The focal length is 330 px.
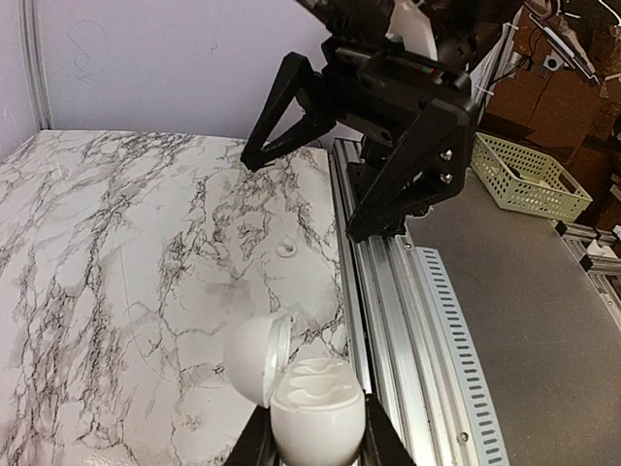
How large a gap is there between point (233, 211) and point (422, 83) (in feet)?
1.192

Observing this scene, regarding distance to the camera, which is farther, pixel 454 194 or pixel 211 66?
pixel 211 66

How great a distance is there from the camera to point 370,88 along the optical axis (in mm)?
183

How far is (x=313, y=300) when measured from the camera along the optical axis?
0.369m

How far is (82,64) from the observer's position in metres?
0.526

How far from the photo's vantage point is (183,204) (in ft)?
1.486

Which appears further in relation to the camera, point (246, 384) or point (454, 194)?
point (454, 194)

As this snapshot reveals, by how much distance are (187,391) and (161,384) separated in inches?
1.03

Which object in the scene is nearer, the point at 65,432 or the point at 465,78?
the point at 465,78

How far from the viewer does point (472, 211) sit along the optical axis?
584mm

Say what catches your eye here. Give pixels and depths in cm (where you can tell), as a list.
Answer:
- case [316, 413]: 6.5 cm
- yellow basket [525, 175]

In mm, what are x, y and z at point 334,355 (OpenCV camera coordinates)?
(18, 118, 319)

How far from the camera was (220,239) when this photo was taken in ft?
1.362

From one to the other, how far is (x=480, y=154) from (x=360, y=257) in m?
0.467

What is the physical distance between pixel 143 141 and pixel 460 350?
654 mm

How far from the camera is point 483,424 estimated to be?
0.277 meters

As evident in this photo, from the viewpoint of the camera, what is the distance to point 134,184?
1.538ft

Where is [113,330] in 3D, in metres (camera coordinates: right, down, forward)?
(-0.211, 0.094, 0.287)
